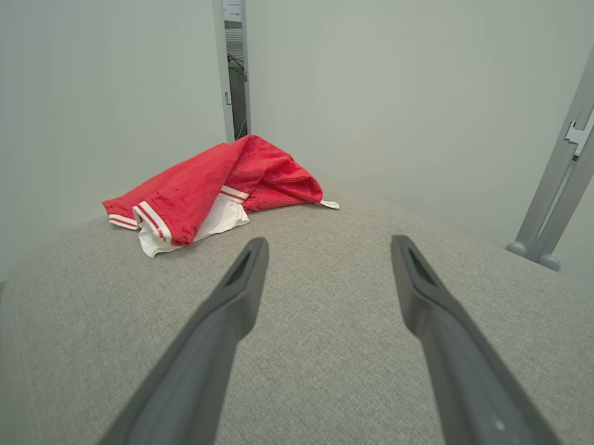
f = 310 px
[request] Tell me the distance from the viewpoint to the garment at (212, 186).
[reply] ~39.6 centimetres
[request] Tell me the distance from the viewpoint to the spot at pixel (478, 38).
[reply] ~58.1 centimetres
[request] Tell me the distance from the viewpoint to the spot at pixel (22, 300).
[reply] ~32.8 centimetres
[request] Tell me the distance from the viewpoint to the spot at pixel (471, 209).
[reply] ~69.7 centimetres
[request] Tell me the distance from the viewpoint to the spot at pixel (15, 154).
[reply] ~67.9 centimetres
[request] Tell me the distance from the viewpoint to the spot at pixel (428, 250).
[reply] ~37.1 centimetres
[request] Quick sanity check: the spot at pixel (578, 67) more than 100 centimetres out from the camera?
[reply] Nope
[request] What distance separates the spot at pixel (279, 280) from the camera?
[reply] ~31.9 centimetres
